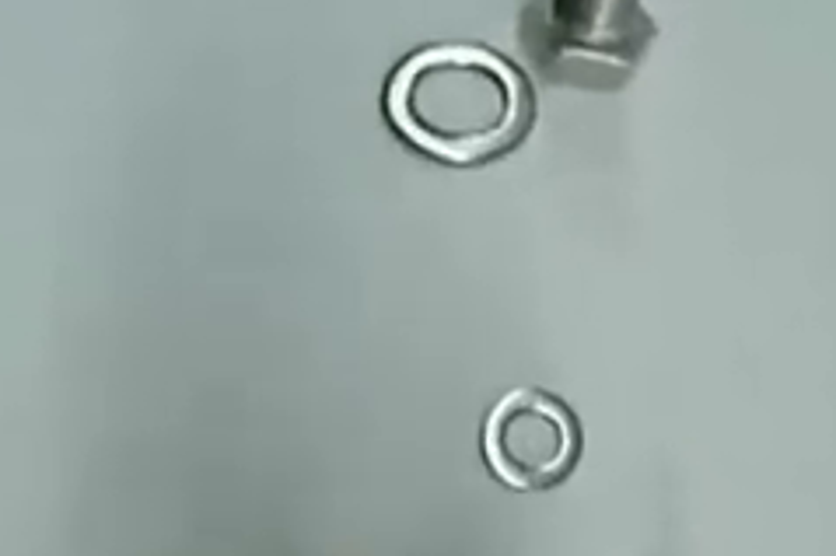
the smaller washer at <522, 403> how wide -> ~2.0cm.
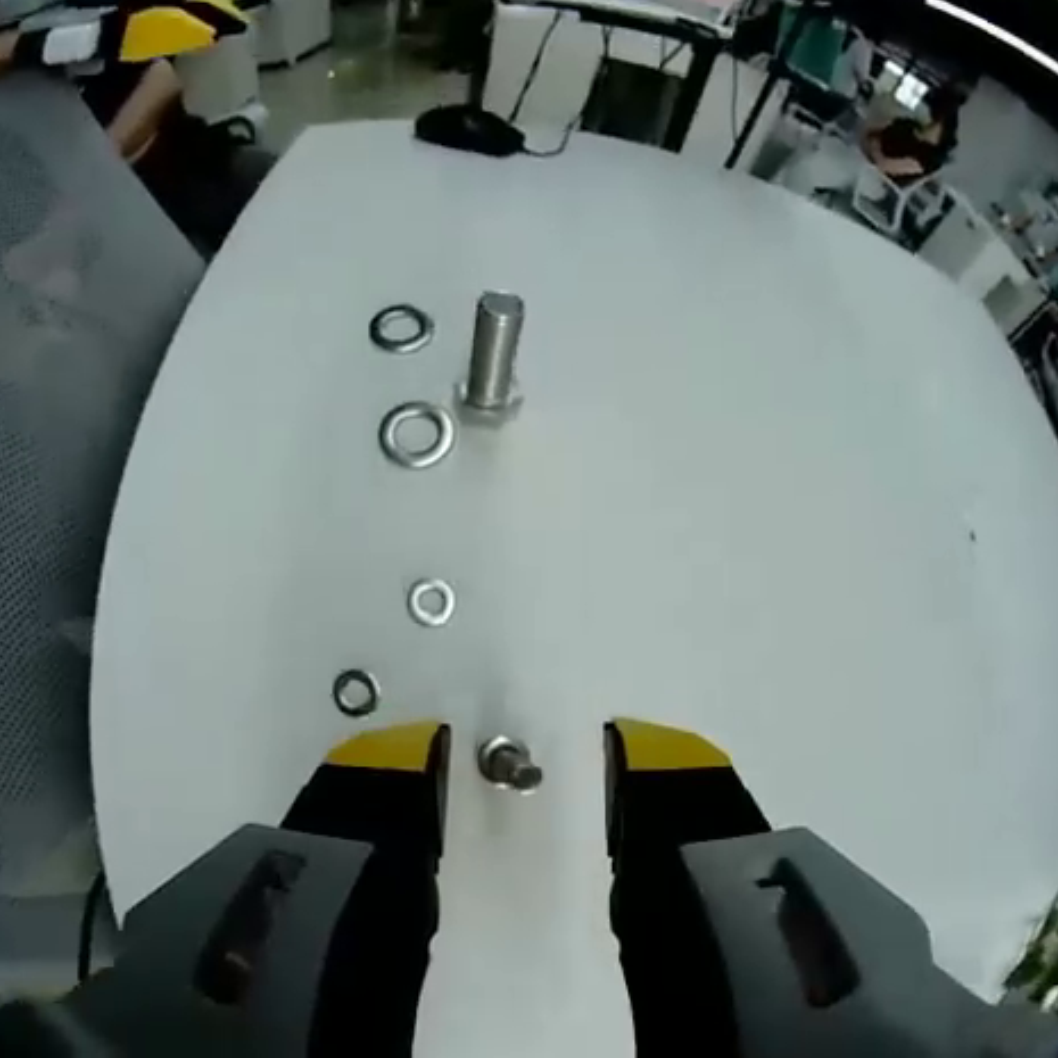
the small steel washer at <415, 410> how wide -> ~3.5cm.
